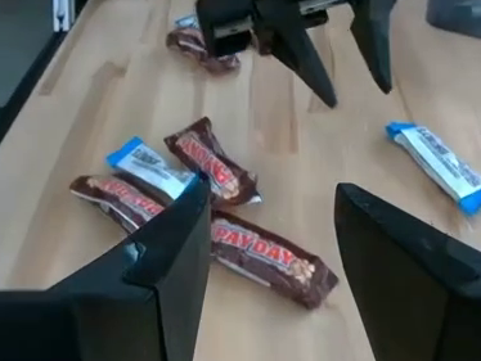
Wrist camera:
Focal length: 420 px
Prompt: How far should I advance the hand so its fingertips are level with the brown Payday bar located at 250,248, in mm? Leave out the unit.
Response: 130

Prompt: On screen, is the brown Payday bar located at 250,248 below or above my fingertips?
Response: below

